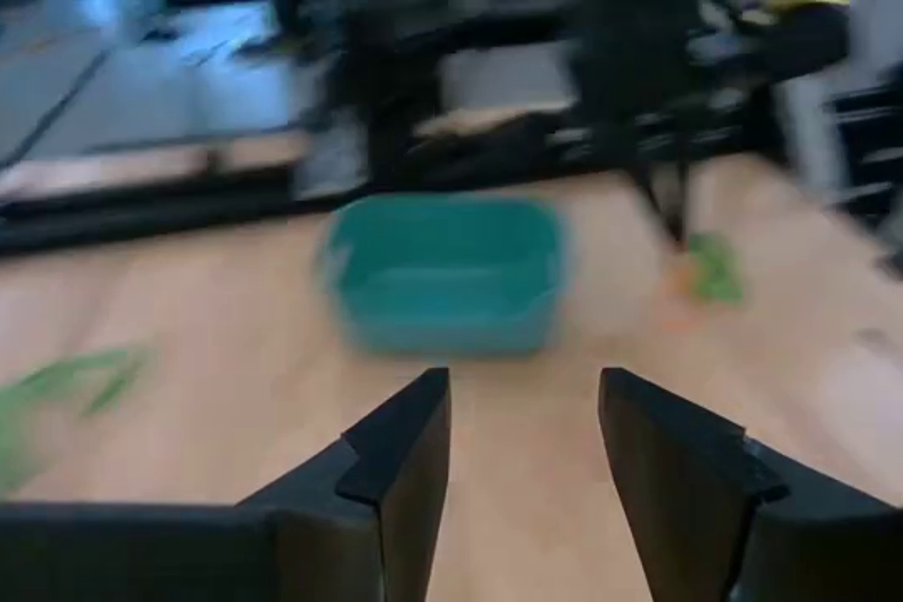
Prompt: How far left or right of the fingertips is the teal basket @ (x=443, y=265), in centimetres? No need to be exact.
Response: Probably 4 cm to the left.

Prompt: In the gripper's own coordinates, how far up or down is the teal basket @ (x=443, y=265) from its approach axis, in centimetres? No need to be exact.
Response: You'd move 6 cm down.

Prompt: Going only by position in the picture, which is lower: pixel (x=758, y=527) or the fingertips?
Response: In the picture, pixel (x=758, y=527) appears lower than the fingertips.

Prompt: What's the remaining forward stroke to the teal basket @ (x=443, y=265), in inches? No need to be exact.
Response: About 12 in.

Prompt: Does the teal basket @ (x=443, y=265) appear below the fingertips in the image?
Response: No.

